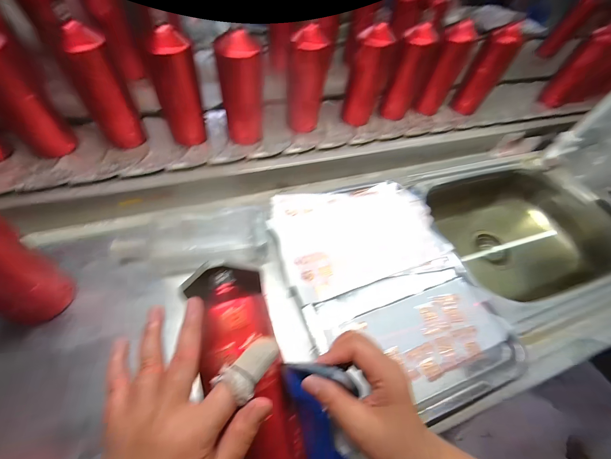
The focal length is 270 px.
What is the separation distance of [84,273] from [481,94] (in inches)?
36.53

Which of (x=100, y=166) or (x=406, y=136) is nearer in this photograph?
(x=100, y=166)

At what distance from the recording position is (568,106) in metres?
0.838

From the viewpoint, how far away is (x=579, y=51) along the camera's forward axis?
72.3cm

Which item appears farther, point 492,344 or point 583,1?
point 583,1

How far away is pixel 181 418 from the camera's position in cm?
18.5

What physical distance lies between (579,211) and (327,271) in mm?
643

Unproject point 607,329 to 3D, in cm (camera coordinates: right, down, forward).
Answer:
(46.0, 15.2, 40.4)

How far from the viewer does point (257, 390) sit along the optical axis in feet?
0.742

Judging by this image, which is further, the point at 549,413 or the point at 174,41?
the point at 549,413

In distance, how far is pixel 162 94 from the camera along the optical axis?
0.485 metres

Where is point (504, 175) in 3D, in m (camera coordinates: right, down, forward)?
(0.547, -0.147, 0.730)

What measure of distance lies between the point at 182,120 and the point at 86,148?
20.0 cm

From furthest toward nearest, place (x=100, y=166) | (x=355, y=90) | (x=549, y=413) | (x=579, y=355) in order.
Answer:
(x=549, y=413), (x=355, y=90), (x=100, y=166), (x=579, y=355)

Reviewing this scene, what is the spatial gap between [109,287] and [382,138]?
2.001ft

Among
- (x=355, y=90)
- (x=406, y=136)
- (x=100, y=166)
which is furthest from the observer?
(x=406, y=136)

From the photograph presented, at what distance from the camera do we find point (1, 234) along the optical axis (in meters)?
0.289

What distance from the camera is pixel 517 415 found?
89.3 cm

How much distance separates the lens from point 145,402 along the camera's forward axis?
0.196m

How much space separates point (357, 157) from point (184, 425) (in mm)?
565

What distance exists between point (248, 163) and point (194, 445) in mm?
452

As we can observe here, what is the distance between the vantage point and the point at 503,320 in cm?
40.2

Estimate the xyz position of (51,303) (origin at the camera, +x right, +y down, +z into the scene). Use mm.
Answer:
(-346, 101, 361)
